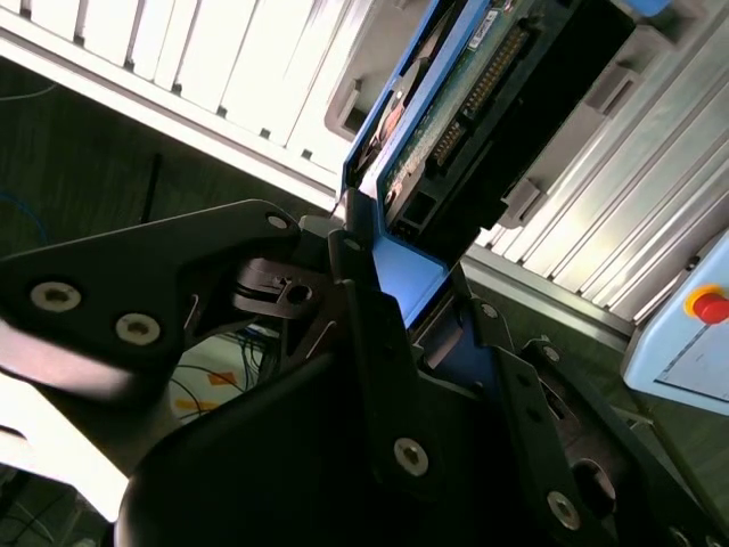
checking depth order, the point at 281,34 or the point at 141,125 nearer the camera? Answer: the point at 281,34
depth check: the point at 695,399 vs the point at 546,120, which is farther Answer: the point at 695,399
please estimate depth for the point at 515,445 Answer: around 3.1 inches
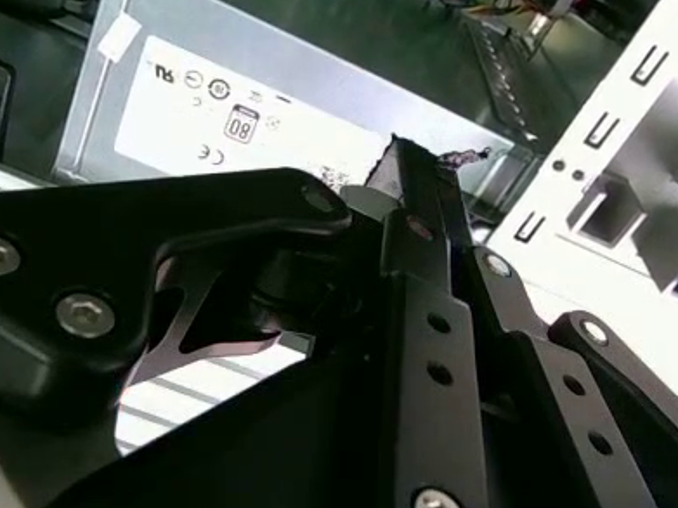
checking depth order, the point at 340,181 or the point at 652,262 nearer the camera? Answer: the point at 340,181
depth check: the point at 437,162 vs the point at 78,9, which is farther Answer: the point at 78,9
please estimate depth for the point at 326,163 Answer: around 8.8 inches
